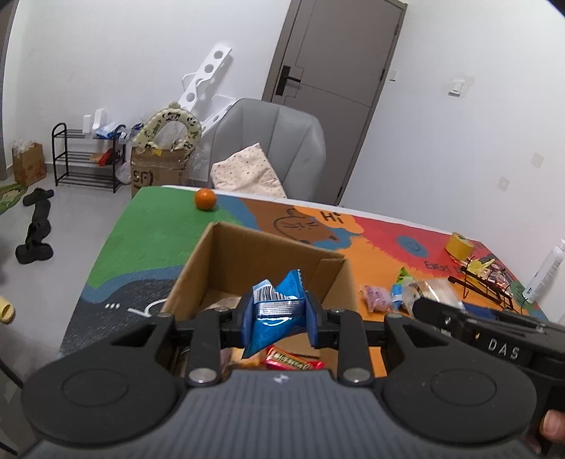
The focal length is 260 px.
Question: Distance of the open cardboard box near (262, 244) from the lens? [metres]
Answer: I'd estimate 0.285 m.

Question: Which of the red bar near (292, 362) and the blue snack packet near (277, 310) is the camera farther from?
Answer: The farther one is the red bar.

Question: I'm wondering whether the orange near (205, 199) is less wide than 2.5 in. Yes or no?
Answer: Yes.

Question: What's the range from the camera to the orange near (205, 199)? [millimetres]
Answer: Roughly 473 mm from the viewpoint.

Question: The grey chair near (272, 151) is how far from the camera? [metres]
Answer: Somewhere near 1.093 m.

